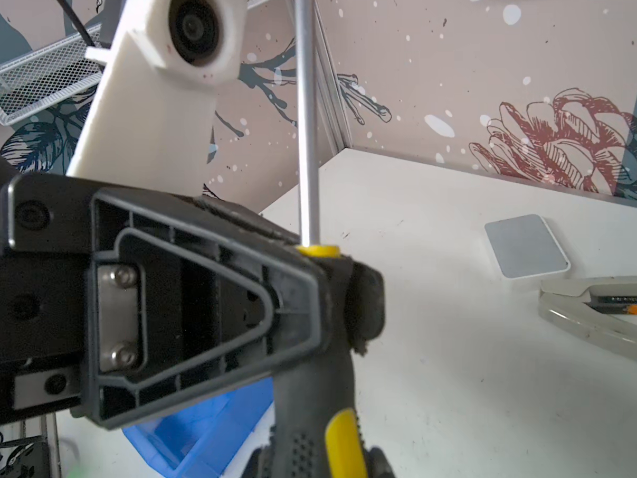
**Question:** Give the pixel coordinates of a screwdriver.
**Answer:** (336, 444)

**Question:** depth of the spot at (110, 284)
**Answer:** Around 10.2 centimeters

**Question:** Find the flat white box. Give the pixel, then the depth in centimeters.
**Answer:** (525, 246), 41.7 centimeters

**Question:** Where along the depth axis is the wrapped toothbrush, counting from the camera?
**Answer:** Wrapped toothbrush not found

